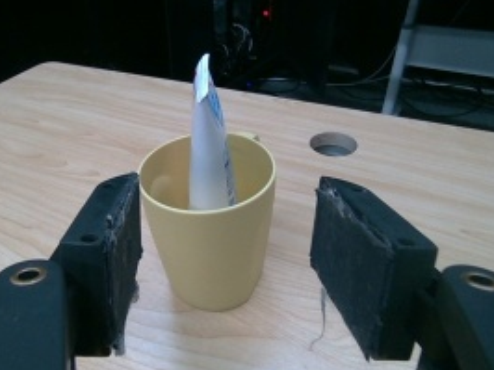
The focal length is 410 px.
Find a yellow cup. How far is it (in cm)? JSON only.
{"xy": [210, 242], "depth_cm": 23.3}
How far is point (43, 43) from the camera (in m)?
1.289
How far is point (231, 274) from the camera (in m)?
0.258
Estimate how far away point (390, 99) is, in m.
1.559
